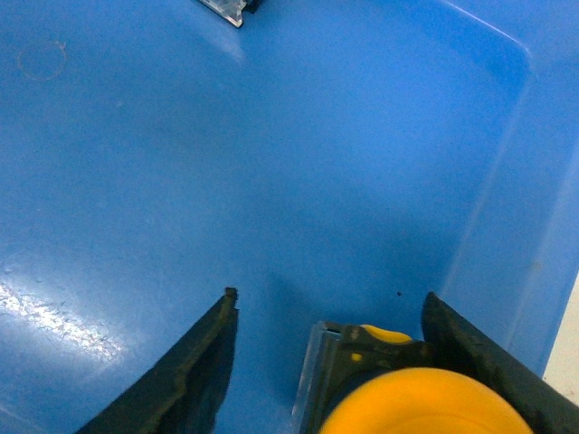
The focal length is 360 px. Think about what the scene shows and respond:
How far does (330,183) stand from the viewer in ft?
0.44

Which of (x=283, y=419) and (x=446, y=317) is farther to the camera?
(x=283, y=419)

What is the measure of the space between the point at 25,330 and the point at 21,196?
0.145 feet

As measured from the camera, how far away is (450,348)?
0.08 m

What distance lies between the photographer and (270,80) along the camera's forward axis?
5.42 inches

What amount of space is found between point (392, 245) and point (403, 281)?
1.4cm

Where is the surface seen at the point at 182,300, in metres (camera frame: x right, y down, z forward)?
(-0.037, 0.026, 0.120)

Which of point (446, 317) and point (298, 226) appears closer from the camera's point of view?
point (446, 317)

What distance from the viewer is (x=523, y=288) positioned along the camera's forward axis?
10.6 cm

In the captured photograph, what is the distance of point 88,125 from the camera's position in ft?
0.42

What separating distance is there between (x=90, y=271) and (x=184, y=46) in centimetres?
8.9

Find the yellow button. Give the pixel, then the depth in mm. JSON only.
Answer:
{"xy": [425, 401], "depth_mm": 61}

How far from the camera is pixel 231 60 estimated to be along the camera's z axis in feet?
0.45

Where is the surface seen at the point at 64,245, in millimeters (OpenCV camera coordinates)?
(-76, 8, 119)

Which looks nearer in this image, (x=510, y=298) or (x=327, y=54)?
(x=510, y=298)

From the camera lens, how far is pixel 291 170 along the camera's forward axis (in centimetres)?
13.2

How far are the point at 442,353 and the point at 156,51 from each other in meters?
0.14

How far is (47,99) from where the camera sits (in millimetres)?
128
